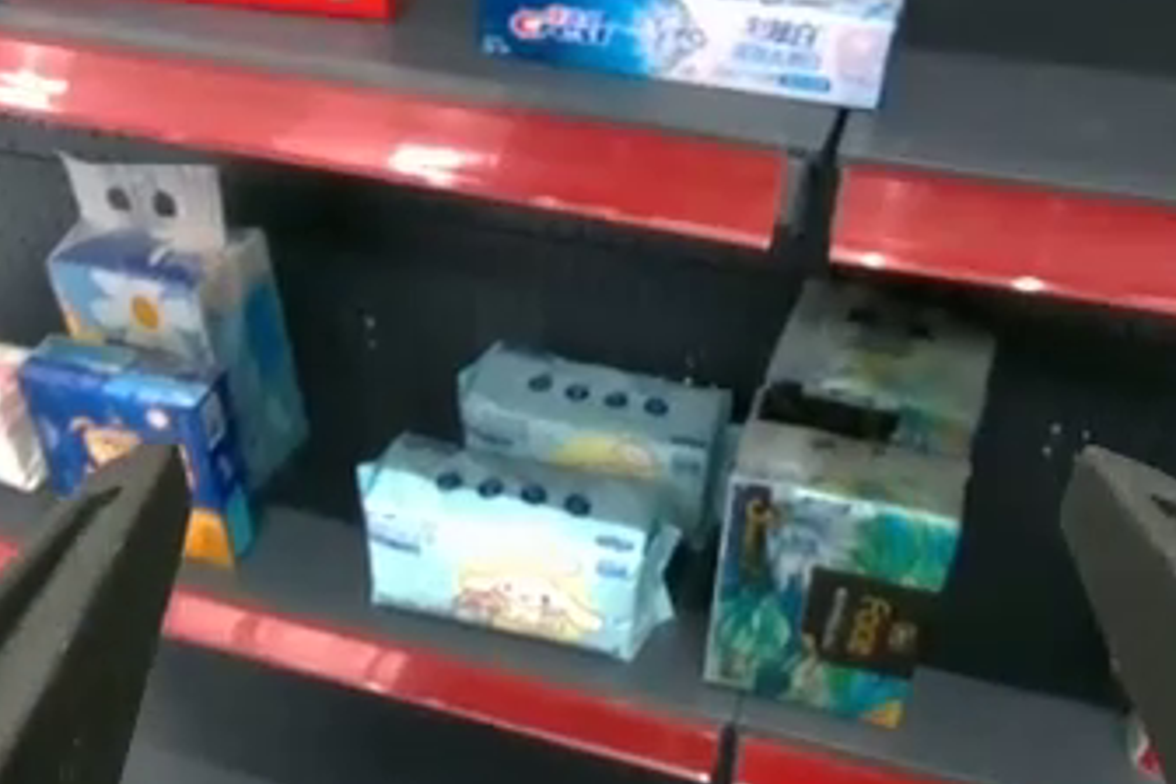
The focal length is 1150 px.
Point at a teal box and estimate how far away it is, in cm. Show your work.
Position in the image: (841, 537)
Opposite edges: (722, 550), (941, 597)
Span in pixels = √((941 - 722)² + (597 - 550)²) = 224 px
Actual span ≈ 13.1 cm
Distance from the camera = focal length × actual span / span in pixels = 1150 × 13.1 / 224 = 67.3 cm
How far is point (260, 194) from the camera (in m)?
0.901
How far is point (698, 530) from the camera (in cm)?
85.8
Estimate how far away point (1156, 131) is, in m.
0.507
